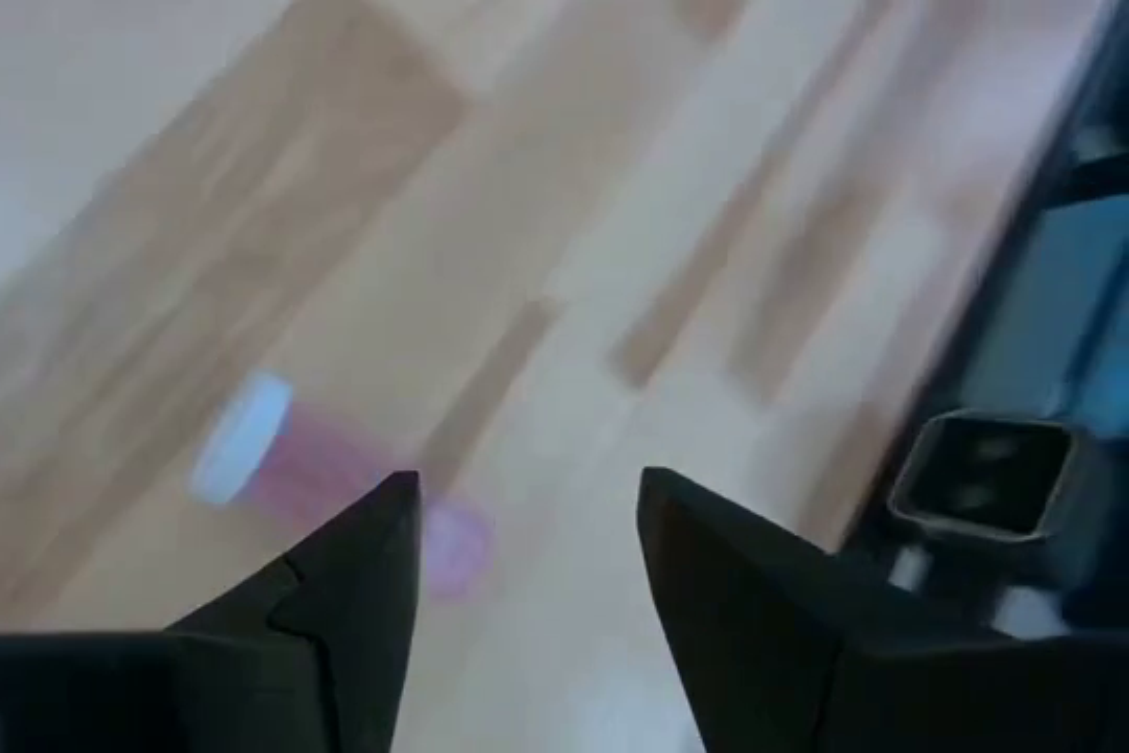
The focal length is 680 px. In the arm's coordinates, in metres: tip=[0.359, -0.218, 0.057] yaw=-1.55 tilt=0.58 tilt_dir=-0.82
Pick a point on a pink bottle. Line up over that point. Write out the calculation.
Pink bottle: at (323, 471)
Going straight down, the gripper lands at: (388, 465)
Gap right in the picture ~ -0.016 m
Gap up in the picture ~ -0.002 m
Picture right, in the arm's axes = (cos(yaw), sin(yaw)) = (cos(-1.55), sin(-1.55)) = (0.021, -1.000)
Picture up, in the arm's axes = (-sin(yaw), cos(yaw)) = (1.000, 0.021)
Move = gap right * picture right + gap up * picture up = -0.016 * (0.021, -1.000) + (-0.002) * (1.000, 0.021) = (-0.002, 0.016) m
New position = tip + move = (0.359, -0.218) + (-0.002, 0.016) = (0.357, -0.202) m
Distance to move = sqrt((-0.002)**2 + 0.016**2) = 0.016 m
Lined up to begin with (within 0.02 m)? 0.016 < 0.02, so yes
